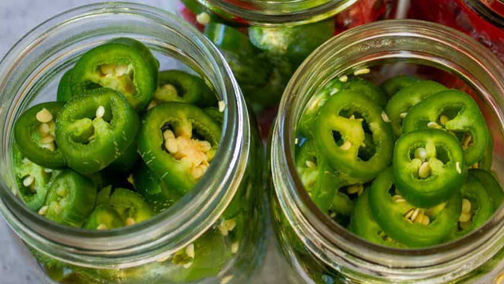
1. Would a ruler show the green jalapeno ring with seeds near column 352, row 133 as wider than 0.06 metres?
No.
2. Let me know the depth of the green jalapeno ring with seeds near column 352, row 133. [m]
Somewhere near 0.342 metres.
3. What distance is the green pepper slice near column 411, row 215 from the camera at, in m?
Around 0.332 metres.
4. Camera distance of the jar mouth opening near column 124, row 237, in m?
Its depth is about 0.319 metres.
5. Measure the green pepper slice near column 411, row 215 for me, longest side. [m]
I'd say 0.025 metres.
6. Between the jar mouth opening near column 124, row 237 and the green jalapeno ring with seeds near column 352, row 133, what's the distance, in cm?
Approximately 7.2 centimetres.
